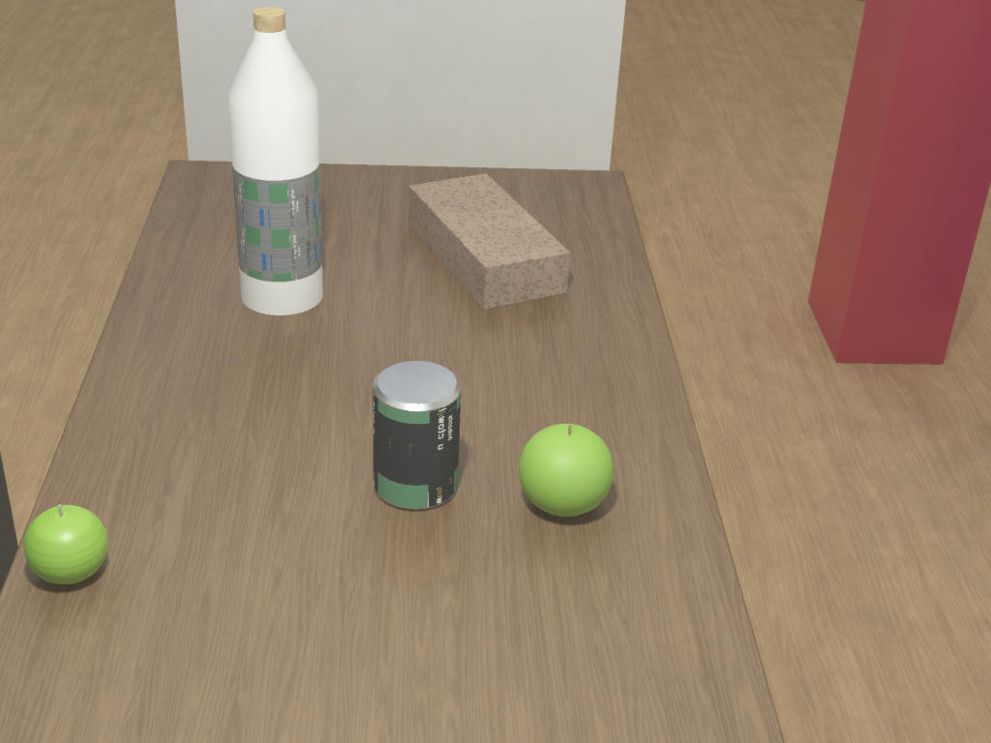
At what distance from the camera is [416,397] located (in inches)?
44.06

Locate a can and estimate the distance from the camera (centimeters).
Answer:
(416, 434), 112.2 centimeters

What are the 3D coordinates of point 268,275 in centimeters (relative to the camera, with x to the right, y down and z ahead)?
(-23.5, -10.0, 140.8)

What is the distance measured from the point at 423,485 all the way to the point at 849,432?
1.492m

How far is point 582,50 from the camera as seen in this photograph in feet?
6.202

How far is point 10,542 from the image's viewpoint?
2.054m

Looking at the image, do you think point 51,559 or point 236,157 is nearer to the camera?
point 51,559

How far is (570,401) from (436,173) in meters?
0.532

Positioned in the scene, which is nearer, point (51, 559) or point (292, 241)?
point (51, 559)

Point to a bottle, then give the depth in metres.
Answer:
(276, 172), 1.345 metres

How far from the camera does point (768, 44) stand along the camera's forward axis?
4237mm

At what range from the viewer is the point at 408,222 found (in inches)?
63.74

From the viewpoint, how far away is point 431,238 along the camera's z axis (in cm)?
156.3

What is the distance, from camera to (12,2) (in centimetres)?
425.1

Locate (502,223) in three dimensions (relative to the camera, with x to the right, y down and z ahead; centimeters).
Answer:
(0.8, -16.5, 152.1)

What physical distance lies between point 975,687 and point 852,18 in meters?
3.047

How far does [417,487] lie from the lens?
115.2cm

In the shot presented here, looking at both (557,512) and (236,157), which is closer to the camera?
(557,512)

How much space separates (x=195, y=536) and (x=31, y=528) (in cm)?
13.5
